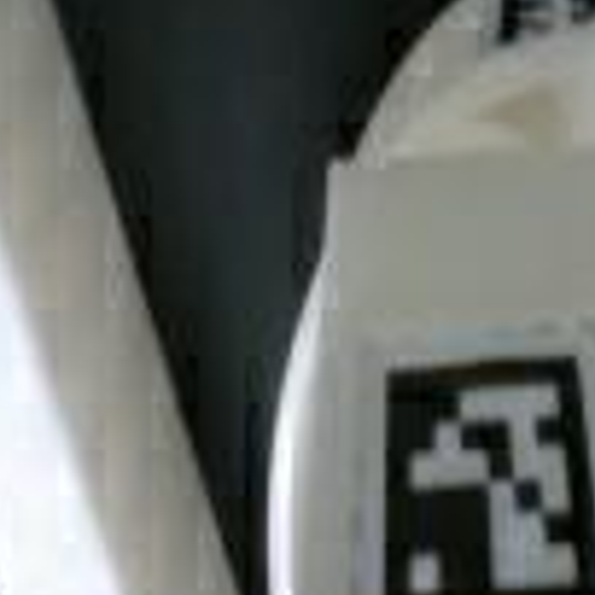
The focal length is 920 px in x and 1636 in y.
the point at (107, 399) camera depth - 159 mm
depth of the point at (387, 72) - 153 mm
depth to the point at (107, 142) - 168 mm
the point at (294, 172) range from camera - 161 mm
